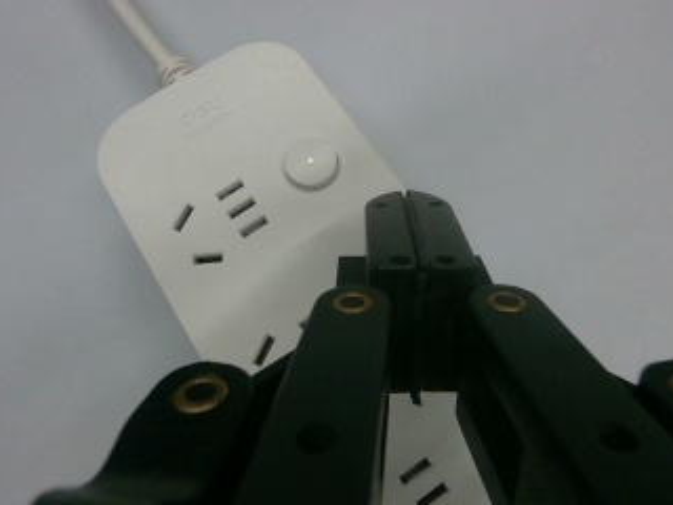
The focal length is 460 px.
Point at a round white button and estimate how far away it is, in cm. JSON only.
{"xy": [312, 156], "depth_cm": 12.7}
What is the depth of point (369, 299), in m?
0.076
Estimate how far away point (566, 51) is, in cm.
17.0
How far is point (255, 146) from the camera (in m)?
0.130
